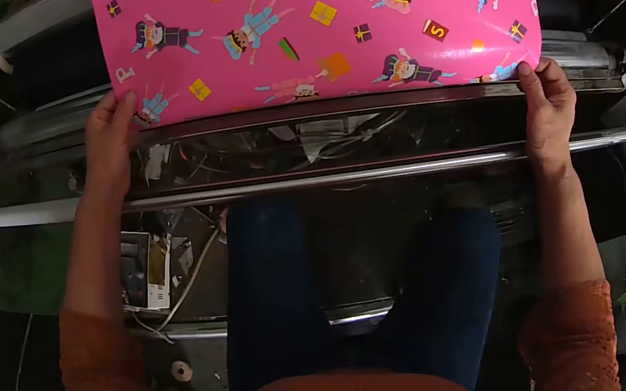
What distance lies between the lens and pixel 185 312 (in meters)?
1.00

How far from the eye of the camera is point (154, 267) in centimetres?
95.1

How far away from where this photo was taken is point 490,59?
0.972ft

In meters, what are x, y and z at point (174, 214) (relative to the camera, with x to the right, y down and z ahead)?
(-0.428, 0.065, 1.007)

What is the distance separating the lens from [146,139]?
1.472 feet

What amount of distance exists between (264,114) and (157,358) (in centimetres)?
99.5

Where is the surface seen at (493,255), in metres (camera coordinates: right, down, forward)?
(0.288, 0.104, 0.499)

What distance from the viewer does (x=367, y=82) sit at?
32.8cm

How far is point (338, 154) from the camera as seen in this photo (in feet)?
3.40

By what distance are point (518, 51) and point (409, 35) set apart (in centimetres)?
12.3

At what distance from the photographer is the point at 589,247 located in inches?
10.86

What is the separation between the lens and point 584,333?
0.826 feet

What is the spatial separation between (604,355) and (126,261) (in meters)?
1.04

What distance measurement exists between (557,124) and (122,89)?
1.535ft

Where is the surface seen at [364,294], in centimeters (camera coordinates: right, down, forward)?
(14.0, 28.2, 94.8)

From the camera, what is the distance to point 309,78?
1.064ft

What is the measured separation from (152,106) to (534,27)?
0.42 m
